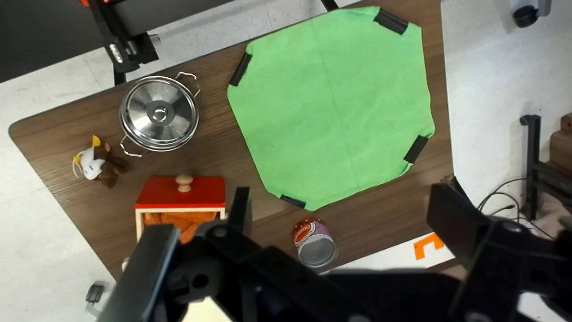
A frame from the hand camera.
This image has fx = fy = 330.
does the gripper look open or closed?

it looks open, with a wide gap between its two black fingers.

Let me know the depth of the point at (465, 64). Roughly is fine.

53 inches.

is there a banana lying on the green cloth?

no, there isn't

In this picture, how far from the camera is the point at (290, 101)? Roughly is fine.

19 inches.

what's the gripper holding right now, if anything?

nothing that i can see

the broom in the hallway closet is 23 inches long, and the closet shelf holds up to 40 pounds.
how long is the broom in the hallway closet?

23 inches

